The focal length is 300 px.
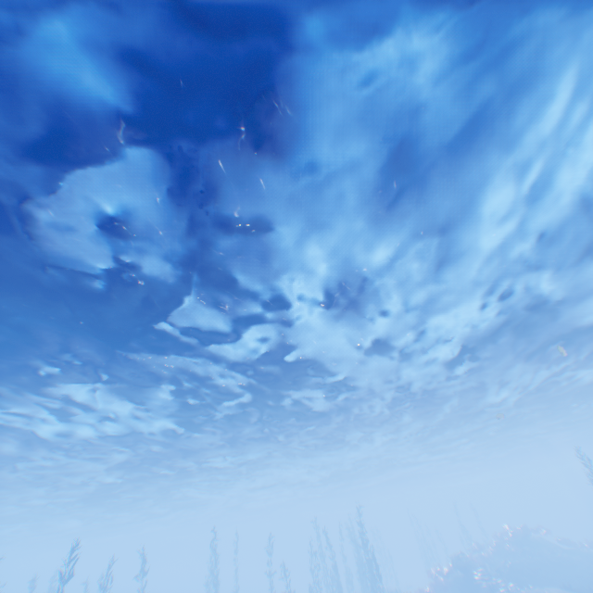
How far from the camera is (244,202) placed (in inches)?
313

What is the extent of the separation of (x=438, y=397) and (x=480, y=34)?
21.6 meters

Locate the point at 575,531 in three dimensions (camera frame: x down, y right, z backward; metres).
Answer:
(59.22, 70.43, -74.75)

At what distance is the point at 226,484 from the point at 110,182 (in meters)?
37.3

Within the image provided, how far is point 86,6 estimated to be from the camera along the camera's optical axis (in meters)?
4.89

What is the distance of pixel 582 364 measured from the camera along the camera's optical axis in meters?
21.0

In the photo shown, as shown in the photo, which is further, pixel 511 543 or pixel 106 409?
pixel 511 543

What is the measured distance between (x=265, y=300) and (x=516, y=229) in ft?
29.7

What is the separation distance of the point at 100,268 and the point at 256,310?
5.22 metres

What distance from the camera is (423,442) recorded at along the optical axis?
32.6 m

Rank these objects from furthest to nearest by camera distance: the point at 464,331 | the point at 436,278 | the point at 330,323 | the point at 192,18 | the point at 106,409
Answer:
the point at 106,409, the point at 464,331, the point at 330,323, the point at 436,278, the point at 192,18

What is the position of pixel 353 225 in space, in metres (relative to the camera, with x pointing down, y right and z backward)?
(-2.16, 1.73, -9.02)

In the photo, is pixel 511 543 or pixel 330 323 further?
pixel 511 543

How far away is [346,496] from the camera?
5909cm

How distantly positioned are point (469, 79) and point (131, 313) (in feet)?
38.7

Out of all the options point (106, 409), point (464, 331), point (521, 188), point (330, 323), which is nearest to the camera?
point (521, 188)

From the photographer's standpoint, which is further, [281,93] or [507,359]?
[507,359]

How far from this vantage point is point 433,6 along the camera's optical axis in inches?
216

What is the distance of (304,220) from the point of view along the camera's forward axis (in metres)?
8.63

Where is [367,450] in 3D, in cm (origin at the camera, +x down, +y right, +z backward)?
(1658, 762, -3188)

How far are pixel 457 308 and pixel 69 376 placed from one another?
17.5 m

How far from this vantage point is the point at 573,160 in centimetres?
838

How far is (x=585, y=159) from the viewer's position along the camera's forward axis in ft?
27.6
